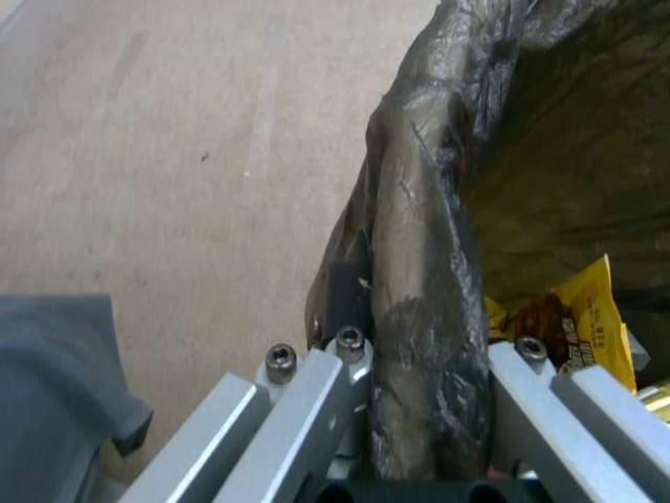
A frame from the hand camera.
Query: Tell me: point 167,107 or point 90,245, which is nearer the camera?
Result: Point 90,245
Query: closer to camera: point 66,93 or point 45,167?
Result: Point 45,167
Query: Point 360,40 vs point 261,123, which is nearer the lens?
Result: Point 261,123
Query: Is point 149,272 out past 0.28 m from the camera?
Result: Yes
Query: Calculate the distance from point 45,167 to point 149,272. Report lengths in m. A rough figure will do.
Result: 0.35 m
